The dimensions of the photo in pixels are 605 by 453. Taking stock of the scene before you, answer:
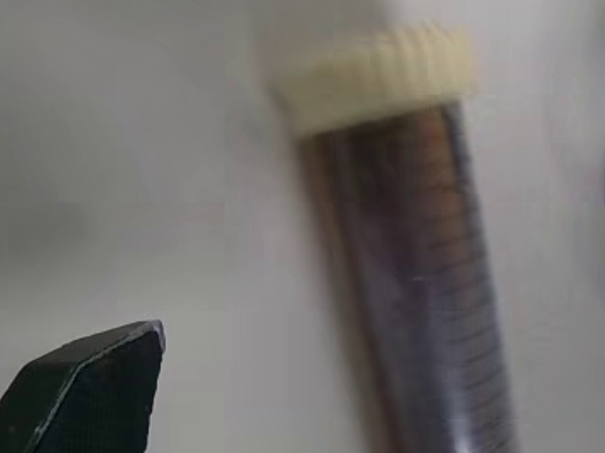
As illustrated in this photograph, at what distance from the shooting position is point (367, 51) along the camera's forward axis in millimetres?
126

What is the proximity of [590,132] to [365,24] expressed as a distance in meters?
0.07

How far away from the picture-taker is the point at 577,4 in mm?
164

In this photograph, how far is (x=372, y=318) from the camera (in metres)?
0.14

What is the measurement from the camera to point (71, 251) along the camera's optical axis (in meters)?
0.12

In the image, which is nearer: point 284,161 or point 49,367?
point 49,367

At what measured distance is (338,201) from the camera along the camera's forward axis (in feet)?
0.45

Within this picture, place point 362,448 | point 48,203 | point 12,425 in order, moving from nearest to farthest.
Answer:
point 12,425 → point 48,203 → point 362,448

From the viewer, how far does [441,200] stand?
133 millimetres

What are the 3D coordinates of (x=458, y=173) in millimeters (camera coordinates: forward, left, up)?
(137, -32, 11)

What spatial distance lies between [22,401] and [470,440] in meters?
0.10

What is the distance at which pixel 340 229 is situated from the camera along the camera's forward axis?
5.66 inches

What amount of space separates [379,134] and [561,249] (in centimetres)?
6.7

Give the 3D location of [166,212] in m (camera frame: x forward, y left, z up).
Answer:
(0.131, 0.026, 0.003)

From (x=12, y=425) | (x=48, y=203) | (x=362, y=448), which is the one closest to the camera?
(x=12, y=425)

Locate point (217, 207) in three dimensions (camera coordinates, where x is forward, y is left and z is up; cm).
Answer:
(13.4, 1.7, 0.4)

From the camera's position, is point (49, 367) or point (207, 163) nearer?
point (49, 367)

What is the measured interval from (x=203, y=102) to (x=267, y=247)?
1.23 inches

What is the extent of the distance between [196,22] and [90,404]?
81mm

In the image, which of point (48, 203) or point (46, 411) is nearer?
point (46, 411)

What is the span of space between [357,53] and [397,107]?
12mm

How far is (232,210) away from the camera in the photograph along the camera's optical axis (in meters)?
0.14

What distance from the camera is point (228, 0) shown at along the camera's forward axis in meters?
0.13
